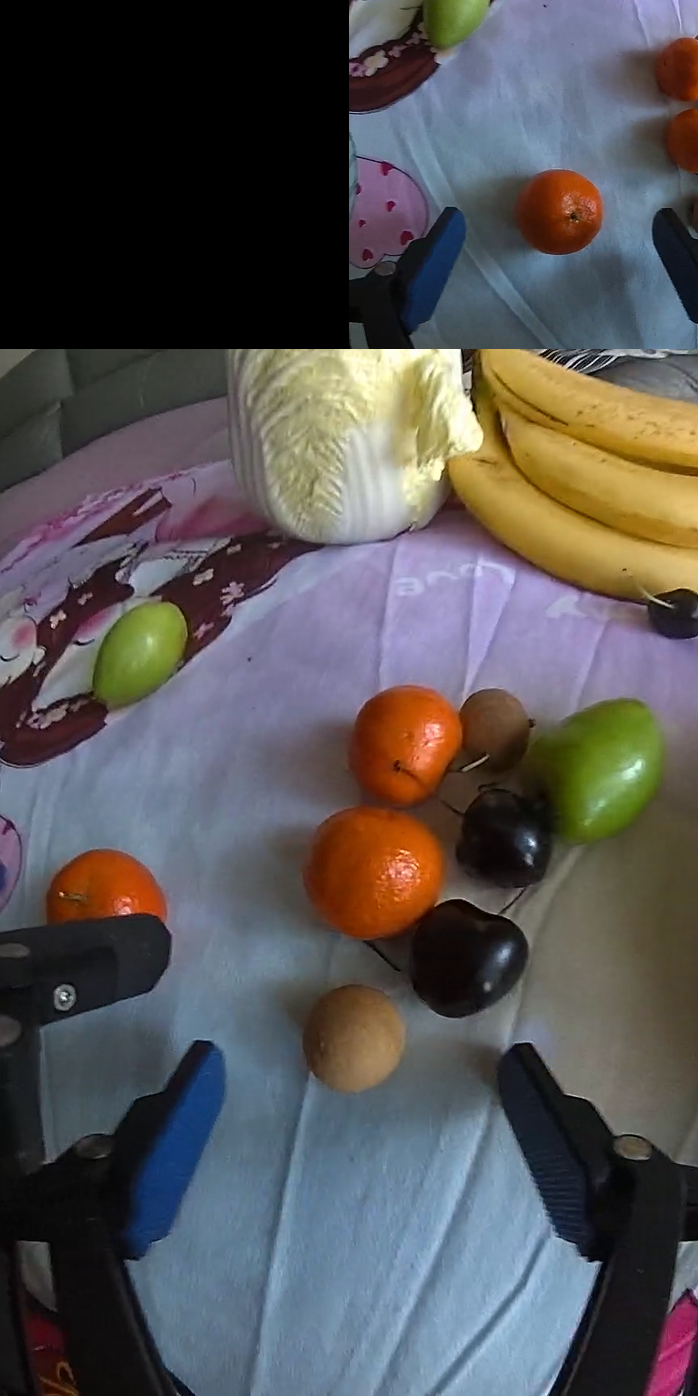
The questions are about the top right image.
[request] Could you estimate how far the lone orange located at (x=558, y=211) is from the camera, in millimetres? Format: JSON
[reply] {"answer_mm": 114}
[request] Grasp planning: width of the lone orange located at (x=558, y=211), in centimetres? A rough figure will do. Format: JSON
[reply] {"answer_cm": 4}
